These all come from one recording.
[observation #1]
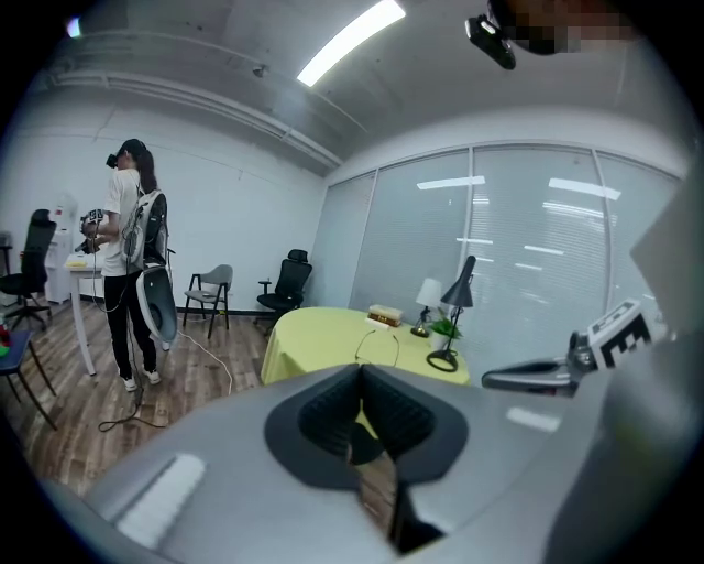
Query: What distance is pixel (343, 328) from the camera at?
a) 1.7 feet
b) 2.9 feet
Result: b) 2.9 feet
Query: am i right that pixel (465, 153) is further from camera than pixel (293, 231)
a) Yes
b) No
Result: b) No
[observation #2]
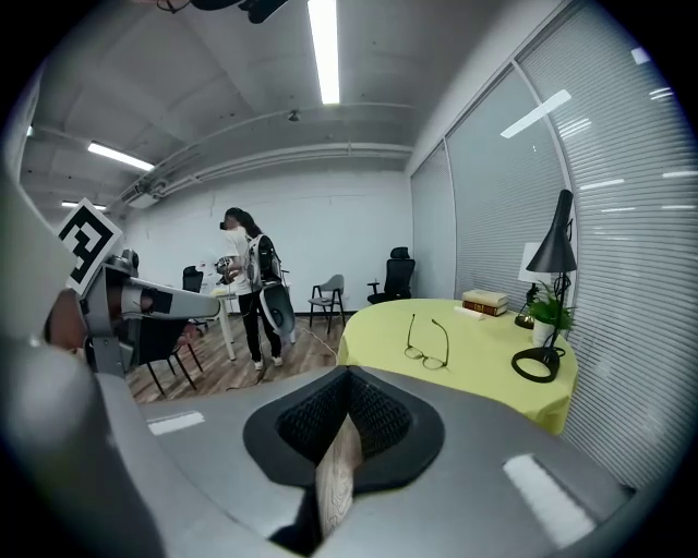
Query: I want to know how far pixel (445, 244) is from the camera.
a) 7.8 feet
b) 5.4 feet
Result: b) 5.4 feet
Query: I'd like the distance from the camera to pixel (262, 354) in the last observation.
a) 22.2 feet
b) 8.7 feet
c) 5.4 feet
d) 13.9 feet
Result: c) 5.4 feet
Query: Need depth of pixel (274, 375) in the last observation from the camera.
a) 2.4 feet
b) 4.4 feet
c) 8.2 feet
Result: b) 4.4 feet
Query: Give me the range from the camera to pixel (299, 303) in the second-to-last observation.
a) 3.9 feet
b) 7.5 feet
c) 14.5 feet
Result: b) 7.5 feet
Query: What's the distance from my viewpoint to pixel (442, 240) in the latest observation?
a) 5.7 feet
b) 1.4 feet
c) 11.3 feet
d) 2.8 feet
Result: a) 5.7 feet
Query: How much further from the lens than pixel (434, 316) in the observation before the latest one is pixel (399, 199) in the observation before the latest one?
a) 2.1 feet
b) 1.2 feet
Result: b) 1.2 feet
